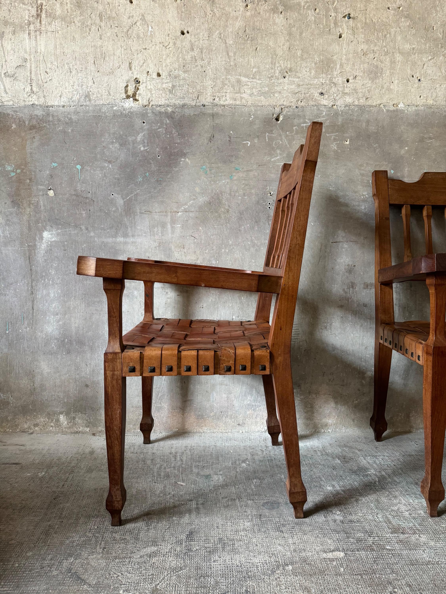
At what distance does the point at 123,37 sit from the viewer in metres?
1.86

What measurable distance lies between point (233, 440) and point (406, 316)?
3.33ft

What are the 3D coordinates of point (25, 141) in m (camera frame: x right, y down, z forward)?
(-0.91, -0.72, 1.88)

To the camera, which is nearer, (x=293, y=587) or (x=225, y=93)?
(x=293, y=587)

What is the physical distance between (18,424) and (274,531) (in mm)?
1333

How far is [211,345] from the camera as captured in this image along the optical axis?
1288 mm

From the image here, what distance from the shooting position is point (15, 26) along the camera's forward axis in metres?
1.85

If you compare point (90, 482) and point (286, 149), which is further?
point (286, 149)

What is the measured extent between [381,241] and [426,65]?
0.87 metres

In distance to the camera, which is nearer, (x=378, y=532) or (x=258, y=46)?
(x=378, y=532)

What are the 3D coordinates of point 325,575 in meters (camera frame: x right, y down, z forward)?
(0.26, 0.72, 1.05)

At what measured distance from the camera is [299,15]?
6.12 ft

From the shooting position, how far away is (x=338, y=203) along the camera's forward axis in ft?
6.30

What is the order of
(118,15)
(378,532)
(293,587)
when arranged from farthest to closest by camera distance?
1. (118,15)
2. (378,532)
3. (293,587)

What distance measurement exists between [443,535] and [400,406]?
83 centimetres

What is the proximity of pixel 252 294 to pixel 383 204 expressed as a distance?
0.71m

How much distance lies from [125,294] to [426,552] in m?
1.50

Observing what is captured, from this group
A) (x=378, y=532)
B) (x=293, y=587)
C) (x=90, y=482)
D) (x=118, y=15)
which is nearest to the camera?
(x=293, y=587)

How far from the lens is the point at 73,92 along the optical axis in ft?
6.14

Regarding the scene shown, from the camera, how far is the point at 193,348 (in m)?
1.24

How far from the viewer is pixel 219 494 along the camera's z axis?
1.43m

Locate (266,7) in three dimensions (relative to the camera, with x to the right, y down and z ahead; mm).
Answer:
(197, -1320, 1860)

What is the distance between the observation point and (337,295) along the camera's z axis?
195 cm
